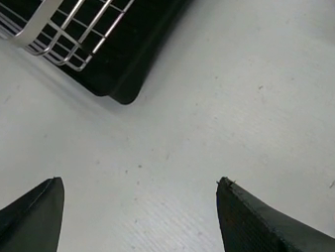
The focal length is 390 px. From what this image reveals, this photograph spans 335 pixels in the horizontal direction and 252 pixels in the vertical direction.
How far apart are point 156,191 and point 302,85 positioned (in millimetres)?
157

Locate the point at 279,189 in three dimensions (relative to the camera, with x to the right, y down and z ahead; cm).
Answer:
(8.9, 5.1, 31.6)

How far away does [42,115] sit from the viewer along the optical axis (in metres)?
0.455

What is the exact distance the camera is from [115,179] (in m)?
0.385

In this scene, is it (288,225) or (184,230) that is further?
(184,230)

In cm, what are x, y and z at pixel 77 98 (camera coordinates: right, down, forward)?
(-10.2, -3.1, 43.8)

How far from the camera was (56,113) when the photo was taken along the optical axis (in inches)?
17.57

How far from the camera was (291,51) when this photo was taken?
1.130ft

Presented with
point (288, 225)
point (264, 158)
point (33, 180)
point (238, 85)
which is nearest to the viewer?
point (288, 225)

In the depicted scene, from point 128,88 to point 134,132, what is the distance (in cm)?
4.4

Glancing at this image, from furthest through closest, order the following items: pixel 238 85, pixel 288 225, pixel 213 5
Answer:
pixel 213 5 → pixel 238 85 → pixel 288 225

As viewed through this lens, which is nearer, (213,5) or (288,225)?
(288,225)

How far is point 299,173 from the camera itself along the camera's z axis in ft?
1.025

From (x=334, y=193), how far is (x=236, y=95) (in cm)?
11.5

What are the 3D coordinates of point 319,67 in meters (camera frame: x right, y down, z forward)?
(0.125, -0.048, 0.330)

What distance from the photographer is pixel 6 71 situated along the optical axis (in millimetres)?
510

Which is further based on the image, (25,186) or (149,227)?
(25,186)

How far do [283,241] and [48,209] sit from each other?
0.072m

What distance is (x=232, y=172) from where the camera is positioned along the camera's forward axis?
336mm

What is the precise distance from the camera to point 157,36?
37.1 cm

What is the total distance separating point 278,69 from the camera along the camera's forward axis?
34.5 centimetres

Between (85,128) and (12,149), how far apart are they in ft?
0.363
